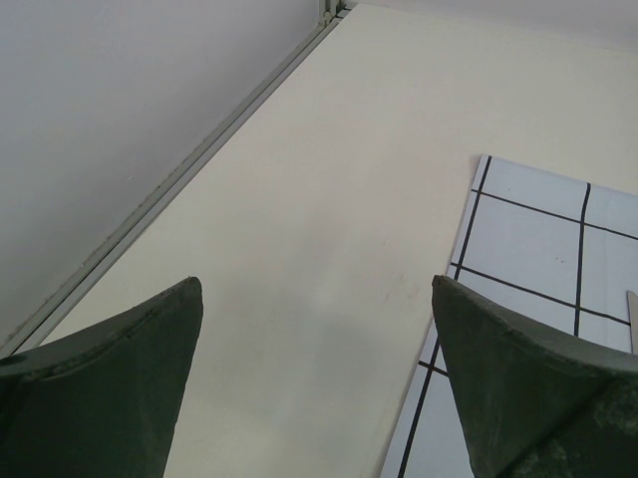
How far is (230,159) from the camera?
1.194 ft

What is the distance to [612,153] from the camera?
1.189 ft

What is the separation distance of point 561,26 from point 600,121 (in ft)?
0.633

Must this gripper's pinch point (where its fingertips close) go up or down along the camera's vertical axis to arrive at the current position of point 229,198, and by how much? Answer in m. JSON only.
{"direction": "up", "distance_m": 0.054}

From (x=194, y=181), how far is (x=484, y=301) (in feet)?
0.960

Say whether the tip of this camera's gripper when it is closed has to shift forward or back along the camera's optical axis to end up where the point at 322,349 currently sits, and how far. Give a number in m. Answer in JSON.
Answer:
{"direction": "forward", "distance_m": 0.104}

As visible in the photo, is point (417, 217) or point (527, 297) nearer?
point (527, 297)

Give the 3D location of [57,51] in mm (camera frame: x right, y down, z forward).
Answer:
(-188, -134, 273)

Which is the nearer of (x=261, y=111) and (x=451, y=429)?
(x=451, y=429)

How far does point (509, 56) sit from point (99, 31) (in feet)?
1.454

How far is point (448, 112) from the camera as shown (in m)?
0.404

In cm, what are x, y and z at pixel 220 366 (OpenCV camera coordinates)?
(-6.5, 8.1, 24.7)

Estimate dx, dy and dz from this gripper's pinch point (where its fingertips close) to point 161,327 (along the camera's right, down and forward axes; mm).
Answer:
(-44, 7, -37)

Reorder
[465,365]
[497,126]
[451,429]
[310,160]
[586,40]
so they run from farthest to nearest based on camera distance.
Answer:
[586,40], [497,126], [310,160], [451,429], [465,365]

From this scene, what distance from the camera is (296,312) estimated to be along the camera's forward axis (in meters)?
0.270

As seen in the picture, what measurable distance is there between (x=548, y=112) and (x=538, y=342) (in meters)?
0.403

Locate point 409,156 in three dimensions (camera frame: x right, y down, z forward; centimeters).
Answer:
(8.2, -7.8, 36.3)

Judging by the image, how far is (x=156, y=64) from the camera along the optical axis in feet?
1.156

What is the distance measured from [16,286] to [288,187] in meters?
0.229

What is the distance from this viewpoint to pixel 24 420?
0.200ft

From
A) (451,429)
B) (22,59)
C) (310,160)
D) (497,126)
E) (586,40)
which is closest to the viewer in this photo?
(451,429)

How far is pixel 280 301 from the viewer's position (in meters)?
0.275

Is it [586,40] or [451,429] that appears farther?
[586,40]

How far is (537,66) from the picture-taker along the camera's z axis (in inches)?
18.01

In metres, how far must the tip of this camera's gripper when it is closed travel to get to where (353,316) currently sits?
0.125

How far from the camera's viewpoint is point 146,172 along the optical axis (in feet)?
1.257

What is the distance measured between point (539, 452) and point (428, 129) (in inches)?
13.76
